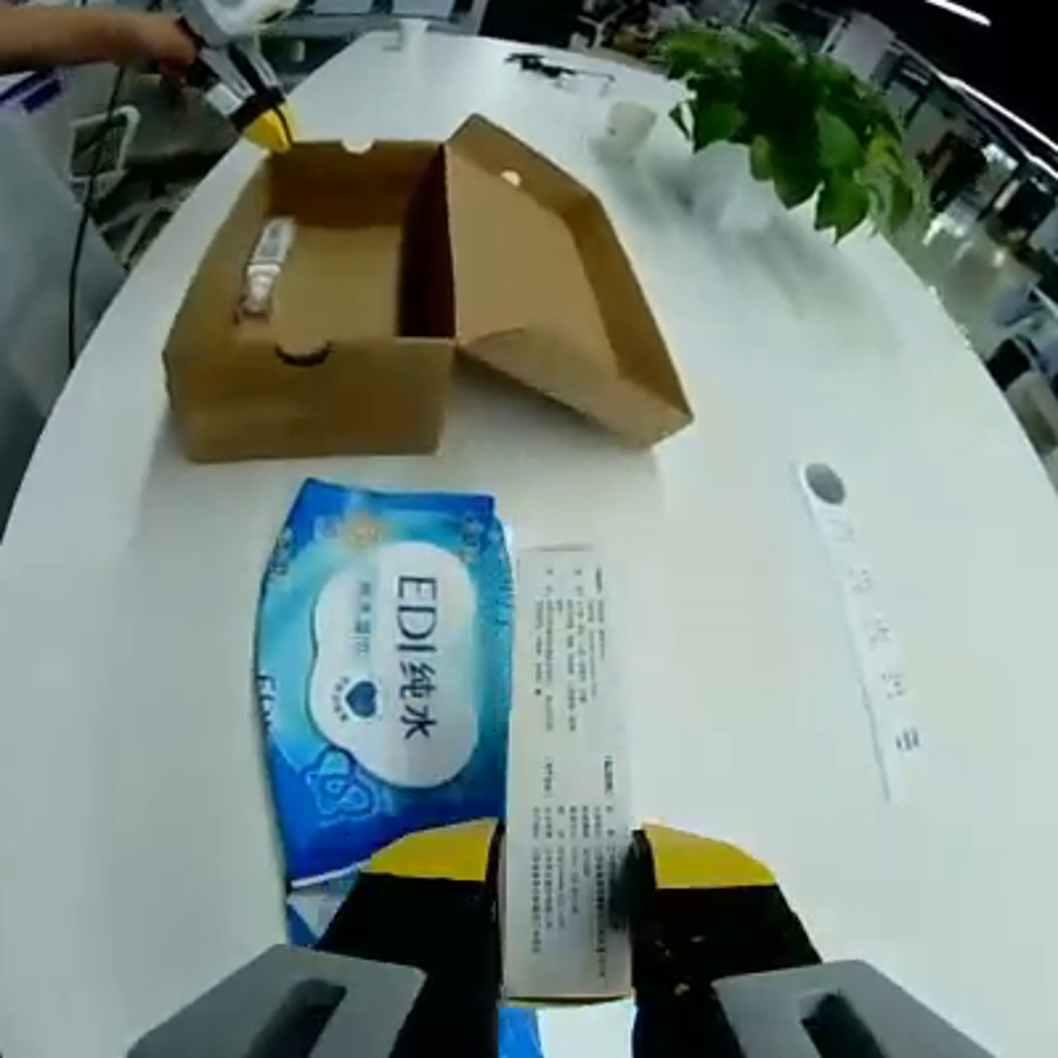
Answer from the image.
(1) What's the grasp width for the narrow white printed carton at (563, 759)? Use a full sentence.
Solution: A grasp on the narrow white printed carton at (563, 759) requires a jaw opening of about 2.6 centimeters.
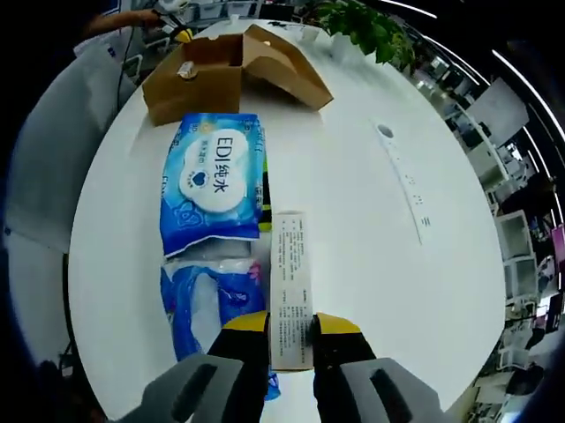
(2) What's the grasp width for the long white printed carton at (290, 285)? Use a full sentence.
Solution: A grasp on the long white printed carton at (290, 285) requires a jaw opening of about 2.7 centimeters.
